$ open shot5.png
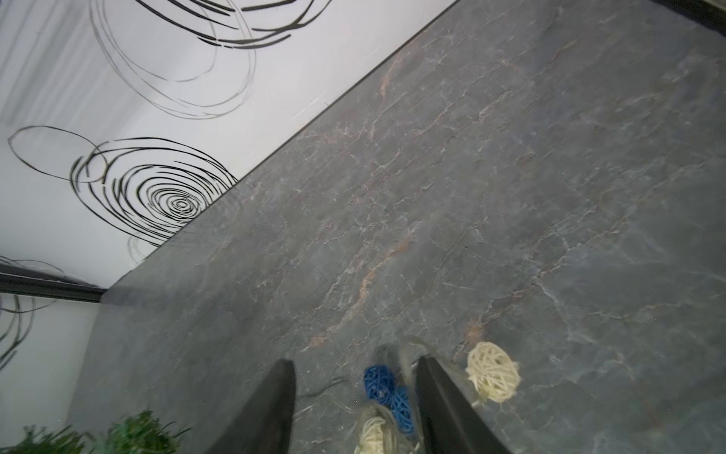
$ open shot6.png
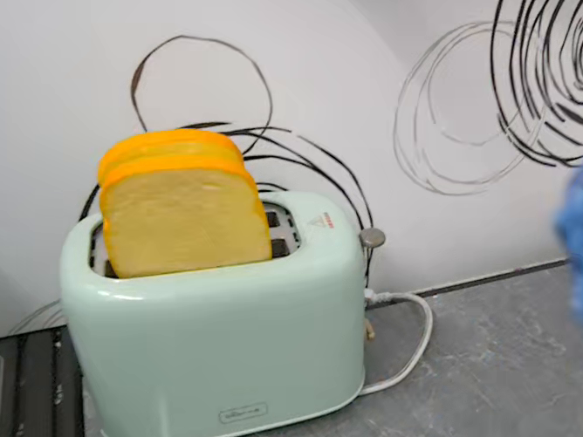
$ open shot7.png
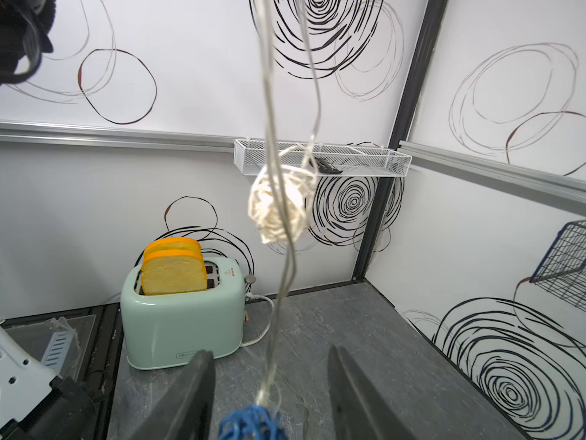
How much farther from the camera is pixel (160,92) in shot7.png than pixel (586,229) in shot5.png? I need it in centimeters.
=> 25.4
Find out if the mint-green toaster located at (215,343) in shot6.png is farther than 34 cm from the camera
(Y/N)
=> Y
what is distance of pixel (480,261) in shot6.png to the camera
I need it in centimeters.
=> 77.8
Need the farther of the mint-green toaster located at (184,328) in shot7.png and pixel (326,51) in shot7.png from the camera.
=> pixel (326,51) in shot7.png
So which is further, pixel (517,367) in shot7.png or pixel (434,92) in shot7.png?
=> pixel (434,92) in shot7.png
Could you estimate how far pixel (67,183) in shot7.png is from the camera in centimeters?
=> 43.6
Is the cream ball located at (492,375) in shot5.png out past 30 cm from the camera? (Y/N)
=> N
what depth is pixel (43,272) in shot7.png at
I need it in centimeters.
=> 47.6
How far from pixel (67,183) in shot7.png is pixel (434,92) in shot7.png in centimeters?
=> 86.4
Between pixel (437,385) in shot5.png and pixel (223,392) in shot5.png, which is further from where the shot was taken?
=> pixel (223,392) in shot5.png
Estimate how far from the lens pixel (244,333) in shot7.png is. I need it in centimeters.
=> 57.1
